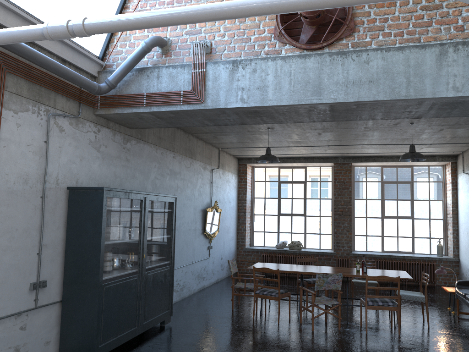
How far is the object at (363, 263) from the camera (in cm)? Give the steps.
Edges: (363, 255), (364, 273)
Real span ≈ 35.5 cm
Apparent span = sqrt((364 - 363)^2 + (273 - 255)^2) = 18 px
Focal length ≈ 410 px
Distance from the camera = focal length * real span / apparent span = 410 * 35.5 / 18 = 808.6 cm
